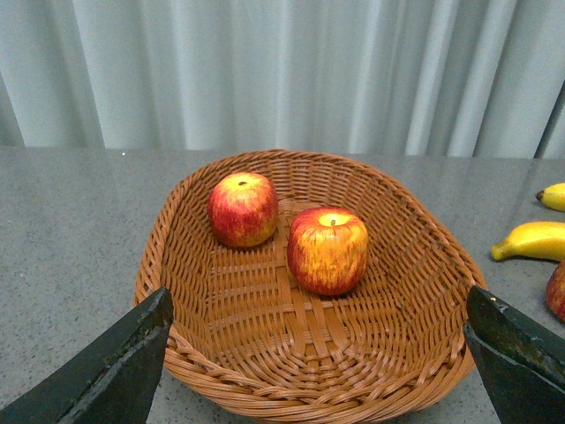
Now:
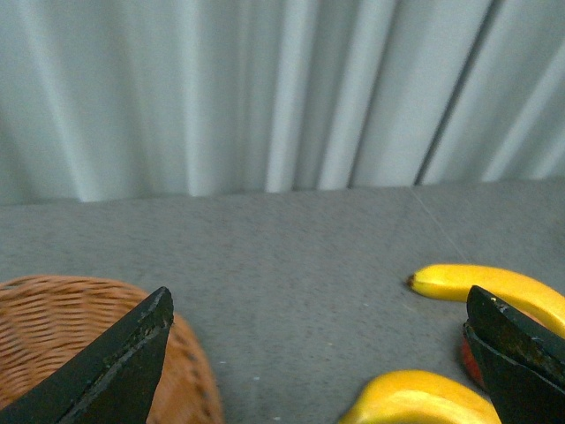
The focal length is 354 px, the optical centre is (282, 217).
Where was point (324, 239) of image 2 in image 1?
[459, 177]
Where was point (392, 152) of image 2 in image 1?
[515, 123]
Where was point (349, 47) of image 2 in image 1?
[480, 35]
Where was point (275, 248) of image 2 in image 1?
[421, 178]
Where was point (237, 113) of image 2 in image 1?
[390, 89]
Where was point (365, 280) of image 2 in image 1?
[499, 197]
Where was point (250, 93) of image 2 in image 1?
[400, 73]
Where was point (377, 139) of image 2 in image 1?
[501, 112]
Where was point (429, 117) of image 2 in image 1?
[550, 89]
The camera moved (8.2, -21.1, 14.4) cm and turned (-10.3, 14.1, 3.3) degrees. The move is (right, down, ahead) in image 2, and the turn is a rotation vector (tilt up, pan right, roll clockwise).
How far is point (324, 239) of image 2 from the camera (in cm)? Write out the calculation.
Same point in image 1: (459, 177)
Lens distortion: small
Without the rotation = (459, 177) rotated by (10.3, -14.1, -3.3) degrees = (360, 109)
Shift in y = 109 - 239 = -130 px
Pixels from centre = 109 - 217 = -108 px
Depth = (focal length * move down - pixels from centre * move ahead) / shift = (354 * (-21.1) - (-108) * 14.4) / (-130) = (-7469.4 - (-1555.2)) / (-130) = -5914.2 / (-130) = 45.5 cm
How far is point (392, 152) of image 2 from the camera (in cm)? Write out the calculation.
Same point in image 1: (515, 123)
Lens distortion: small
Without the rotation = (515, 123) rotated by (10.3, -14.1, -3.3) degrees = (409, 56)
Shift in y = 56 - 152 = -96 px
Pixels from centre = 56 - 217 = -161 px
Depth = (focal length * move down - pixels from centre * move ahead) / shift = (354 * (-21.1) - (-161) * 14.4) / (-96) = (-7469.4 - (-2318.4)) / (-96) = -5151 / (-96) = 53.7 cm
